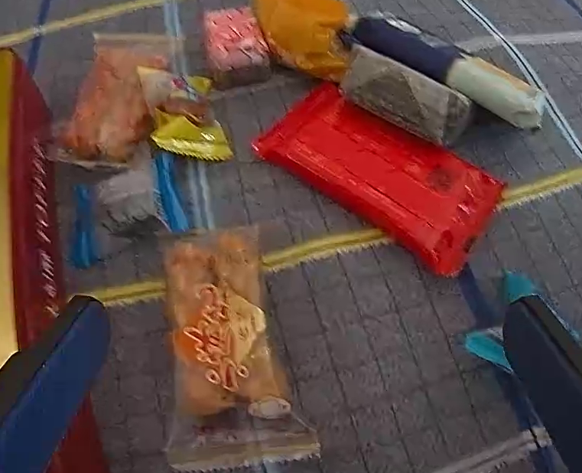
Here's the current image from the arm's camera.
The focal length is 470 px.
depth to pixel (156, 309) (mm): 196
pixel (125, 294) z-depth (mm): 200
camera depth of pixel (425, 409) (mm): 173
true distance pixel (156, 309) to pixel (125, 294) (mm): 17
closest to lens, pixel (191, 171) or pixel (222, 368): pixel (222, 368)
pixel (55, 249) depth from viewpoint (mm): 201
Euclidean pixel (219, 172)–pixel (222, 368) (mm): 102
